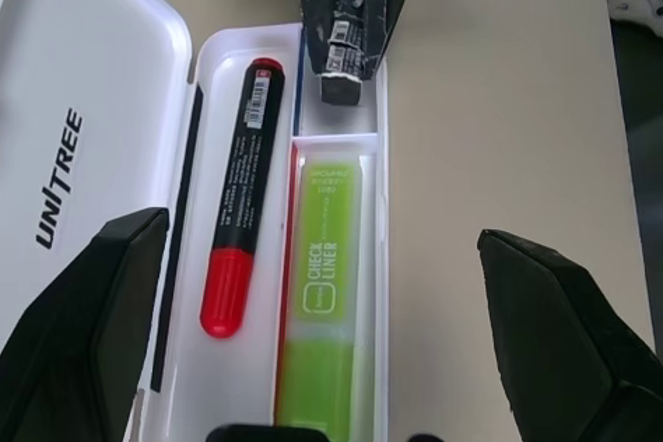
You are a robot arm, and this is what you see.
Find a lime-green highlighter. Give the pixel, then the depth in m.

(325, 286), 0.20m

Give the depth of the red marker relative to the camera. A rough figure will do. Use a full sentence.

Seen from the camera, the red marker lies at a depth of 0.21m.

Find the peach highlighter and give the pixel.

I don't see the peach highlighter anywhere in the frame.

